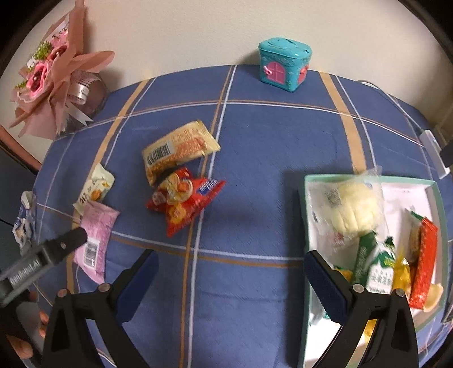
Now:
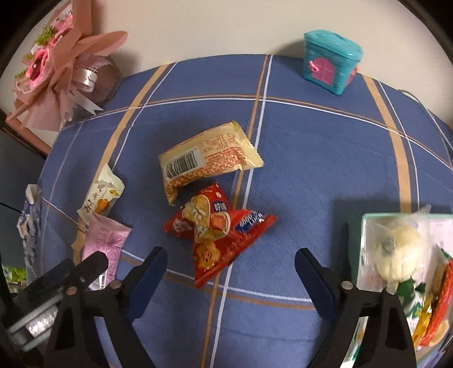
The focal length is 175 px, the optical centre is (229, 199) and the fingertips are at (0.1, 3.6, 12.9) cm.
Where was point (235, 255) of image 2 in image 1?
[197, 212]
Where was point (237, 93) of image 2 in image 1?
[204, 100]
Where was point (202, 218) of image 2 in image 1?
[171, 184]
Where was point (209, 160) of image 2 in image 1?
[178, 147]
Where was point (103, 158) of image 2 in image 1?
[96, 159]
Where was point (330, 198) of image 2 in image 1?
[280, 171]
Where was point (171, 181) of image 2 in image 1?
[151, 167]
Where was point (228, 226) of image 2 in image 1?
[191, 190]
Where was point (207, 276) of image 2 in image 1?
[177, 229]
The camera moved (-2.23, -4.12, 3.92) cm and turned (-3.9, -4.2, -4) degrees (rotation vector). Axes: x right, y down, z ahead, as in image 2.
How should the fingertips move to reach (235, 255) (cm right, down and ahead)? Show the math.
Match in image 1: (197, 212)
Lens distortion: small
Corrected for the turn = (197, 212) rotated by (3.9, 4.2, 4) degrees = (210, 198)
Disparity in y = 198 − 255 = -57 px
Pixels from centre = 198 − 199 = -1 px
Depth = (focal length × move down − pixels from centre × move ahead) ÷ disparity = (175 × (-4.12) − (-1) × 3.92) ÷ (-57) = (-721 − (-3.92)) ÷ (-57) = -717.08 ÷ (-57) = 12.6 cm
Right of the camera ≈ 0.5 cm
Down from the camera ≈ 4.2 cm
Offset = (right, down, depth) − fingertips = (0.5, 4.2, 12.6) − (0.1, 3.6, 12.9) = (0.4, 0.6, -0.3) cm
Between the fingers? yes
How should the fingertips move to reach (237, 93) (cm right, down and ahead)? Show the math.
Match in image 1: (204, 100)
Lens distortion: too large to triangulate
Depth by eye ≈ 21.3 cm
Right of the camera ≈ 1.1 cm
Down from the camera ≈ -14.9 cm
Offset = (right, down, depth) − fingertips = (1.1, -14.9, 21.3) − (0.1, 3.6, 12.9) = (1.0, -18.5, 8.4) cm
Between the fingers? no
